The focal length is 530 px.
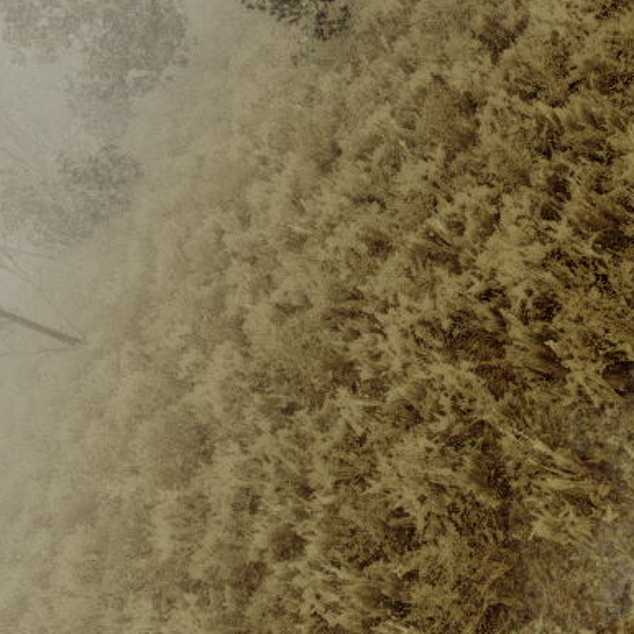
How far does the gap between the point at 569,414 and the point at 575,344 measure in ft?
1.61

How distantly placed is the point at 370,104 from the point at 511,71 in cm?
186

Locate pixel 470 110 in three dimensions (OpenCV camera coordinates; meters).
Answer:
(1.59, -2.14, 5.11)

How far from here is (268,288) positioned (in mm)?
6918

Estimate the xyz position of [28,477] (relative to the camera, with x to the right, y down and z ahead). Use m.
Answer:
(-5.34, 2.89, 10.61)

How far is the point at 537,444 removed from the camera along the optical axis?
2.97 meters

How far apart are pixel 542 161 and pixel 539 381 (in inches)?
64.4

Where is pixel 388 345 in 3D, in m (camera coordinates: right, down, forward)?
(0.56, 0.19, 4.04)

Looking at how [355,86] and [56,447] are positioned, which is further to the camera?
[56,447]

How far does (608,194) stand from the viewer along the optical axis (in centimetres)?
330

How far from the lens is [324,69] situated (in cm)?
817

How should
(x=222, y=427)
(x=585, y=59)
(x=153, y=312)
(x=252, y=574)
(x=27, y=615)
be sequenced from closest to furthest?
1. (x=585, y=59)
2. (x=252, y=574)
3. (x=222, y=427)
4. (x=27, y=615)
5. (x=153, y=312)

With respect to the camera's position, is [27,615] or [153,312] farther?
[153,312]

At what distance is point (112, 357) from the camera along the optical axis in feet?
30.7

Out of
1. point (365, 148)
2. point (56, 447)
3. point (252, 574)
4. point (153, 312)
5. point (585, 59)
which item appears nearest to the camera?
point (585, 59)

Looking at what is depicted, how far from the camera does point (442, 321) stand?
4.06 m

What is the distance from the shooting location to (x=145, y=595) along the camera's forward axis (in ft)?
19.1

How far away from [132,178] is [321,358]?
12115 mm

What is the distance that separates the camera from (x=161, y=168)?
38.5ft

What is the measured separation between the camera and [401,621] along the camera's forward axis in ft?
11.4

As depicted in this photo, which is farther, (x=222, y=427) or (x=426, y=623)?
(x=222, y=427)

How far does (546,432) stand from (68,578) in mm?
6241

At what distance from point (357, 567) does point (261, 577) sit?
1.17 meters
